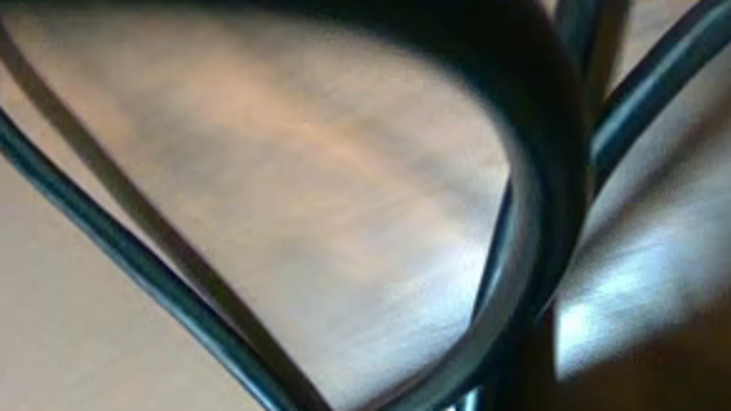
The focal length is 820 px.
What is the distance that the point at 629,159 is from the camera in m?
0.080

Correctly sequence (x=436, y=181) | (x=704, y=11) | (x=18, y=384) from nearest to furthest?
(x=704, y=11) → (x=436, y=181) → (x=18, y=384)

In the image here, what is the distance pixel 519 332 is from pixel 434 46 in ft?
0.109

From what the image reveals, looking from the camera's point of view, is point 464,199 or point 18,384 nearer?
point 464,199

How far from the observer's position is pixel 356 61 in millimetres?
98

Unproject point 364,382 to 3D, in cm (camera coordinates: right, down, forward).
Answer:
(0.0, 2.3, 10.6)

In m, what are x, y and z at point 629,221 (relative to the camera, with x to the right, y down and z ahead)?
(0.027, 0.002, 0.081)

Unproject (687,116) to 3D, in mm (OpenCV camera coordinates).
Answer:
(31, -9, 76)

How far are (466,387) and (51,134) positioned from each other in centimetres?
8.1

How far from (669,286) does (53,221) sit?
0.102m

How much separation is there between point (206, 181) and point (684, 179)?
0.066m

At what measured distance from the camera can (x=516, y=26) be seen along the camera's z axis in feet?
0.275

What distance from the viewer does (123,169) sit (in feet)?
0.417

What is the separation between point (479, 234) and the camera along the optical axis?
0.300ft

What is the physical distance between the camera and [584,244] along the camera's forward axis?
0.276 ft

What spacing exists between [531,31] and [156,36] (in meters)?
0.058

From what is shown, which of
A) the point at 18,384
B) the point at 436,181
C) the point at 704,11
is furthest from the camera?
the point at 18,384

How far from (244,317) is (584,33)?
6.3cm

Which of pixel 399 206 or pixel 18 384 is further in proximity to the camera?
pixel 18 384

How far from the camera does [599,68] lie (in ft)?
0.263

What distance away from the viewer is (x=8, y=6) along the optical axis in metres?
0.136

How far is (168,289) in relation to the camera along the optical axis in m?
0.123

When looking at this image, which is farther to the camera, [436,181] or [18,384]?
[18,384]
